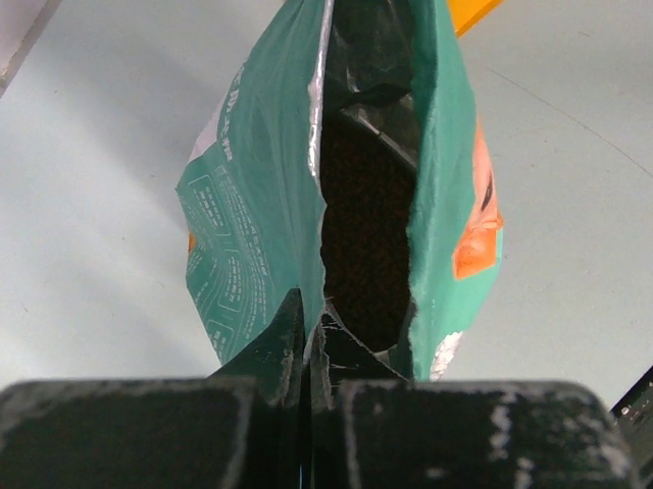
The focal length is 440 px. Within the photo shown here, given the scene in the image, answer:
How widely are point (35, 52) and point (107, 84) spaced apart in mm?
102

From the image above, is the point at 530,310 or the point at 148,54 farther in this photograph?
the point at 148,54

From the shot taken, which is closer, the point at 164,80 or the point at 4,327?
the point at 164,80

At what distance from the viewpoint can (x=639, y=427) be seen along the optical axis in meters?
0.396

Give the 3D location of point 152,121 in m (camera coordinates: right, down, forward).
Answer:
(-0.187, -0.132, 0.465)

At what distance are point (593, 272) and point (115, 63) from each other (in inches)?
20.75

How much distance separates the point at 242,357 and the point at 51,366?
51.5 cm

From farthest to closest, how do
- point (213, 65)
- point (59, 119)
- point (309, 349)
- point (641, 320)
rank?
point (59, 119) → point (213, 65) → point (641, 320) → point (309, 349)

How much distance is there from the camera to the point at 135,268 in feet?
1.549

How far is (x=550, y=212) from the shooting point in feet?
1.336

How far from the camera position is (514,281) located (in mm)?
413

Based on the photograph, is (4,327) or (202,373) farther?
(4,327)

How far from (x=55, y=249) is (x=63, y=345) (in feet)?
0.363

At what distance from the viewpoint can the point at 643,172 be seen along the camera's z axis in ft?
1.295

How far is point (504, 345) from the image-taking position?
0.416 metres

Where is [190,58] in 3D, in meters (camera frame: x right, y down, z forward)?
(-0.144, -0.196, 0.457)

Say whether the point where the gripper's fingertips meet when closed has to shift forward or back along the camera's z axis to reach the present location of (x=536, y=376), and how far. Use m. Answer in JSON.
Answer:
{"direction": "forward", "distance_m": 0.263}

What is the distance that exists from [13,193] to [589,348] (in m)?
0.628

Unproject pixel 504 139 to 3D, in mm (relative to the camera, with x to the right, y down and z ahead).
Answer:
(166, -98, 412)

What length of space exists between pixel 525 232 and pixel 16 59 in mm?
585

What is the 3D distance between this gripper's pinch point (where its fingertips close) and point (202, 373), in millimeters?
358

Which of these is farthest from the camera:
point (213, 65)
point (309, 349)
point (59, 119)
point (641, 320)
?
point (59, 119)

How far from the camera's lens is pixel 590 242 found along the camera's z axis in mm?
402

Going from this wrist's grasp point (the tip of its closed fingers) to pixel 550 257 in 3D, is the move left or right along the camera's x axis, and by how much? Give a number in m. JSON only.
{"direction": "right", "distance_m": 0.213}

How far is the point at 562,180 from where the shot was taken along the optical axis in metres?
0.405

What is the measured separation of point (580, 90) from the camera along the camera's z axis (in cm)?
40.1

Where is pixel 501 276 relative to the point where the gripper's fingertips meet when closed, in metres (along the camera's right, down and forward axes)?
(0.170, 0.012, 0.265)
